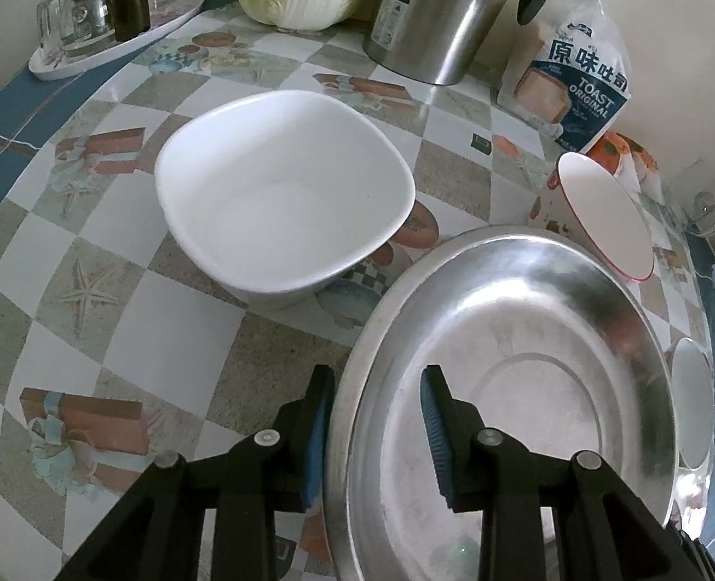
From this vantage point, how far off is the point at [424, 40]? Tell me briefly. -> Roughly 0.261m from the viewpoint.
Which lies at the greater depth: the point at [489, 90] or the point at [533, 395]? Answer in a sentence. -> I think the point at [489, 90].
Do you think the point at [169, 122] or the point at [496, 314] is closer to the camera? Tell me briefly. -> The point at [496, 314], by the look of it.
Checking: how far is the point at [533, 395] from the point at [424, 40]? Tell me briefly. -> Roughly 0.325m.
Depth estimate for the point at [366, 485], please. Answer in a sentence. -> I'd estimate 0.121m.
